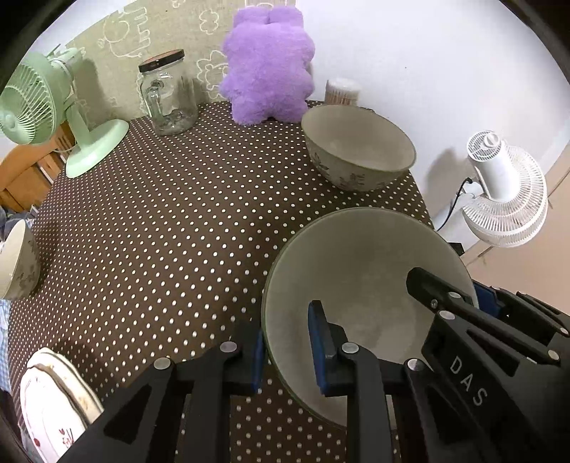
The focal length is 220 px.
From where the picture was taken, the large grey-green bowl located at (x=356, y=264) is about 13.3 centimeters away.
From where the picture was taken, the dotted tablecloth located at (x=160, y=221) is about 21.1 centimeters away.
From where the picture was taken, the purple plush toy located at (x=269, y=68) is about 22.3 centimeters away.
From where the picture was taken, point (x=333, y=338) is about 8.3 centimeters away.
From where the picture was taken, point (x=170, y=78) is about 19.9 centimeters away.
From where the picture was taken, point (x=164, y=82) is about 19.9 centimeters away.
